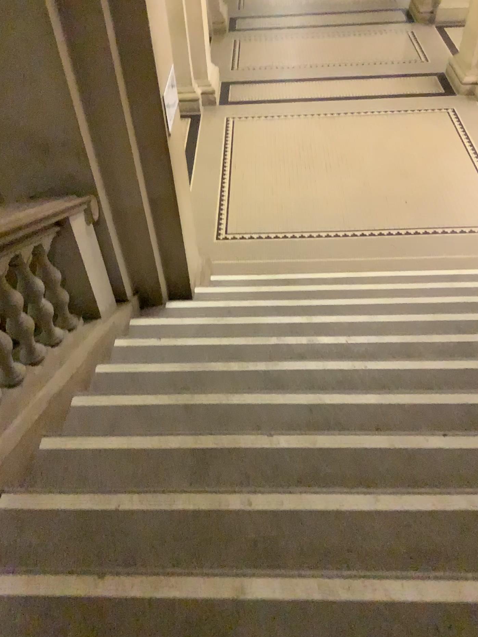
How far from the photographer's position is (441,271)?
445 centimetres

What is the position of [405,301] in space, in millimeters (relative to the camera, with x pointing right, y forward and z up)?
(1150, 3745, 115)

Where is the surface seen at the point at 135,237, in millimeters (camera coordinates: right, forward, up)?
(-642, 3369, 503)

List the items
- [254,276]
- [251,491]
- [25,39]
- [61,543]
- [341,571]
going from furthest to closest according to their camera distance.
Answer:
[254,276] → [25,39] → [251,491] → [61,543] → [341,571]

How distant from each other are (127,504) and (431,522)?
38.0 inches

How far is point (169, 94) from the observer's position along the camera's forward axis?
10.6 feet

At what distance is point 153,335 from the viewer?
324 centimetres

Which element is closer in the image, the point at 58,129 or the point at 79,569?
the point at 79,569

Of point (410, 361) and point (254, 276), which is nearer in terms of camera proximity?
point (410, 361)

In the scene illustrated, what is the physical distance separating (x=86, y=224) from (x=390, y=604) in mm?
2273

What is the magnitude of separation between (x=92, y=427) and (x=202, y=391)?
55cm

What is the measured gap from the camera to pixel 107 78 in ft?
9.01

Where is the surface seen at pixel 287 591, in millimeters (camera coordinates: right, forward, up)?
(126, 1422, -711)

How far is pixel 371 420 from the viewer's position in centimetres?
224

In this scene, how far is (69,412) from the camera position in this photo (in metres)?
2.33

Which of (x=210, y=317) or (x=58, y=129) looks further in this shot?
(x=210, y=317)

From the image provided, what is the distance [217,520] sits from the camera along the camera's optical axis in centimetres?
173

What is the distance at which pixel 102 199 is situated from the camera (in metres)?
3.02

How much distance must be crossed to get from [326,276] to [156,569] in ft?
10.4

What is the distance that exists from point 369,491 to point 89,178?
6.86ft

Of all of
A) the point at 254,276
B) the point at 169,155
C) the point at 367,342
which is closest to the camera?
the point at 367,342

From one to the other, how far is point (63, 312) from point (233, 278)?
1.84 meters

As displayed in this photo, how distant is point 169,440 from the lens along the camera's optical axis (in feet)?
7.04
